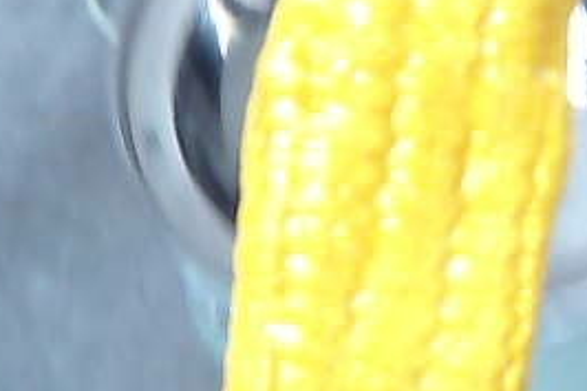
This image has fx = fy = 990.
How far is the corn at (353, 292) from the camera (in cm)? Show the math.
Real size: about 3.5 cm
Edges: (235, 281), (538, 310)
Size in pixels = sqrt((538 - 235)^2 + (310 - 281)^2) = 304 px
Depth = focal length * real size / size in pixels = 990 * 3.5 / 304 = 11.4 cm
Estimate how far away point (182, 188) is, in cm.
32.4
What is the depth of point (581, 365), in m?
0.292
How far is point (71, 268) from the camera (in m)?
0.478
